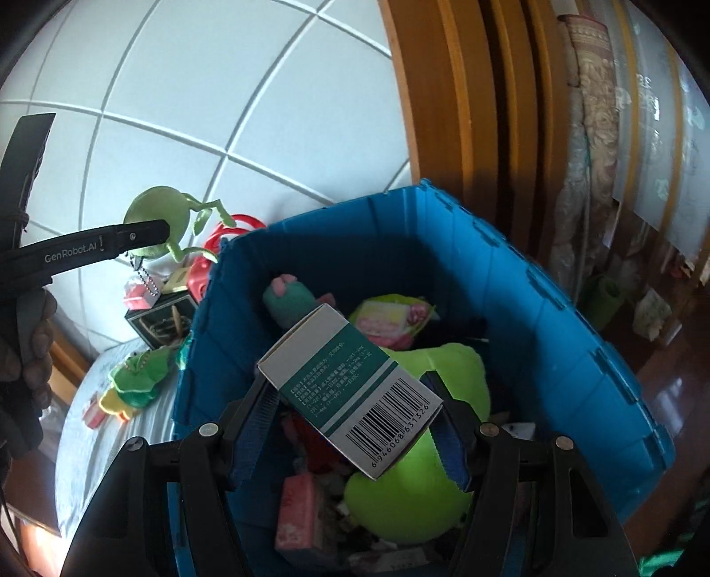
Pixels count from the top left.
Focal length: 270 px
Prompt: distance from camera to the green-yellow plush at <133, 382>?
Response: about 0.550 meters

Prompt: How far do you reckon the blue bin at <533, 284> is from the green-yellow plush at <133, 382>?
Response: about 0.874 meters

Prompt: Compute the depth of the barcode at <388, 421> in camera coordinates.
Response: about 0.085 meters

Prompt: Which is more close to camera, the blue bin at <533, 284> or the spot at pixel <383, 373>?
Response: the spot at pixel <383, 373>

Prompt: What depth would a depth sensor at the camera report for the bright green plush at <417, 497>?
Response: about 0.185 meters

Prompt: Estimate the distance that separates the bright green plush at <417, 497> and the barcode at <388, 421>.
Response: about 0.165 meters

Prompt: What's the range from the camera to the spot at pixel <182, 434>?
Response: about 0.194 meters

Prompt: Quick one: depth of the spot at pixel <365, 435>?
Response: about 0.083 meters

